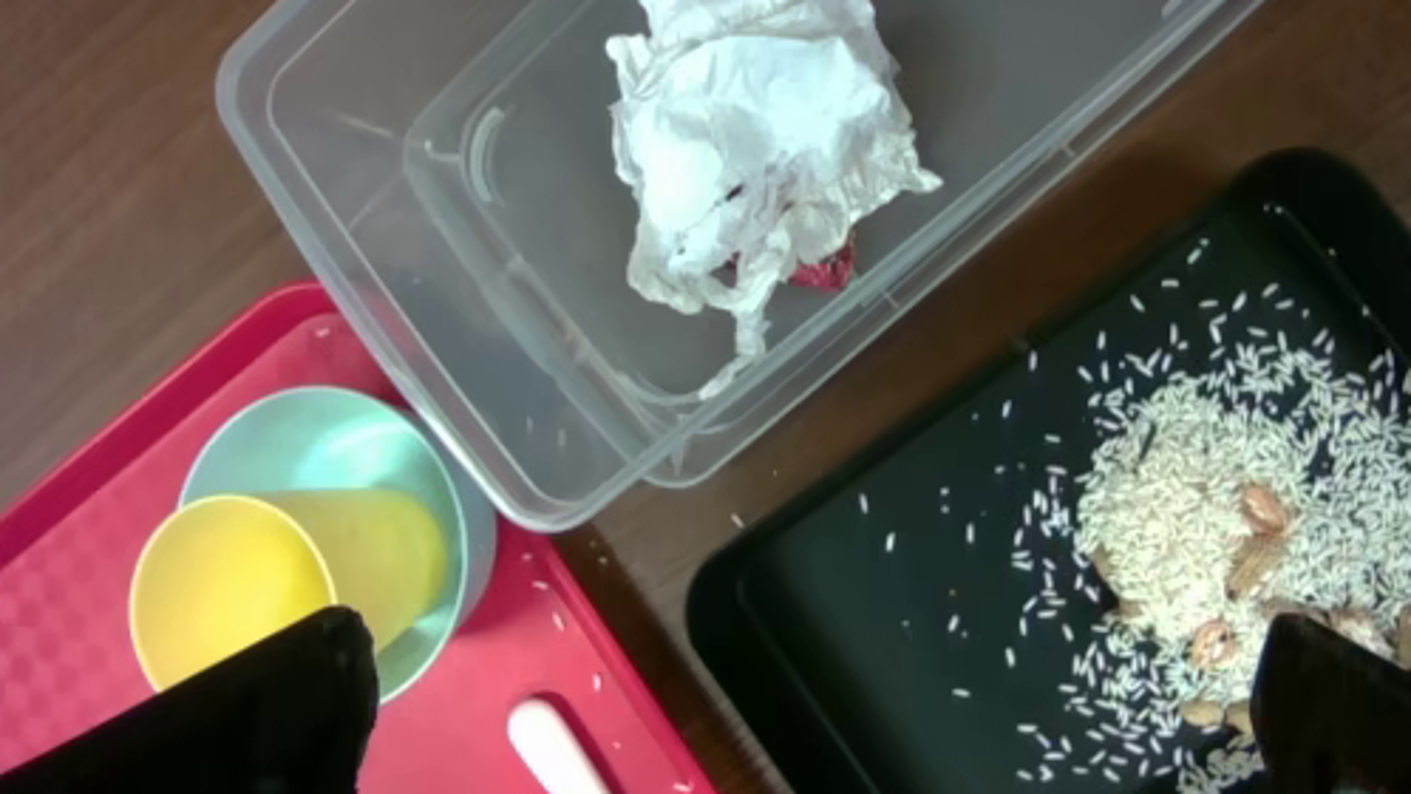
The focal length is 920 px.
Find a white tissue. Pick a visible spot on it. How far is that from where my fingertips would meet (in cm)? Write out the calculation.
Where the fingertips would meet: at (811, 655), depth: about 9.5 cm
White tissue: at (760, 117), depth: about 31.2 cm
Ahead = object depth - fingertip depth = 31.2 - 9.5 = 21.7 cm
Right of the fingertips: about -1.8 cm
Down from the fingertips: about -10.2 cm
Straight-line distance = sqrt(ahead^2 + right^2 + down^2) = sqrt(21.7^2 + (-1.8)^2 + (-10.2)^2) = 24.0 cm
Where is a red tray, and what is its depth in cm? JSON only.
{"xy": [24, 662], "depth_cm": 40.1}
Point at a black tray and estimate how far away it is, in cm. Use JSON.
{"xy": [837, 662], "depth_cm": 34.9}
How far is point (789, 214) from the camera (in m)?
0.323
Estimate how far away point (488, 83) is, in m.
0.372
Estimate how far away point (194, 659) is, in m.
0.299
